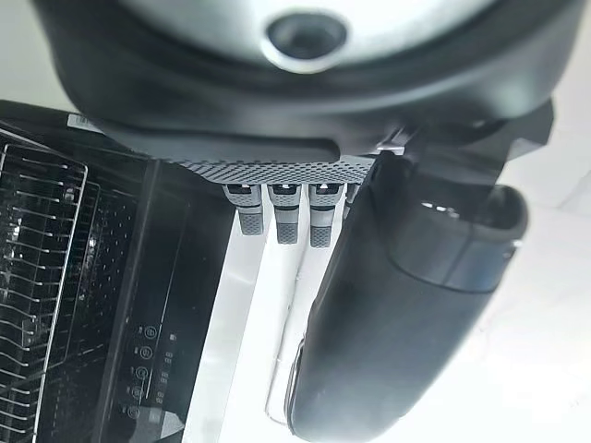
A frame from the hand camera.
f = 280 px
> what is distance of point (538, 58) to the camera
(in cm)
Close to 4.2 cm.
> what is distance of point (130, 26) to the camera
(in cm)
Close to 4.2 cm.
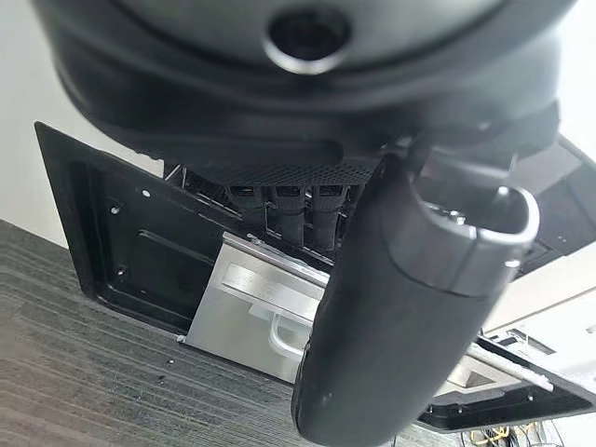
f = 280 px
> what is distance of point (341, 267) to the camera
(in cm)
Close to 7.1 cm.
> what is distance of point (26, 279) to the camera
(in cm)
Close to 58.1 cm.
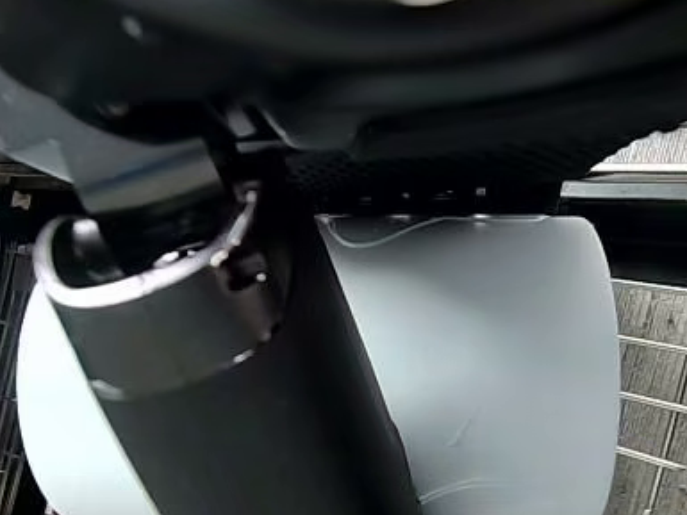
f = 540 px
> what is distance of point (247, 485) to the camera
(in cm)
Close to 6.1 cm.
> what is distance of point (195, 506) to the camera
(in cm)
Close to 6.1 cm.
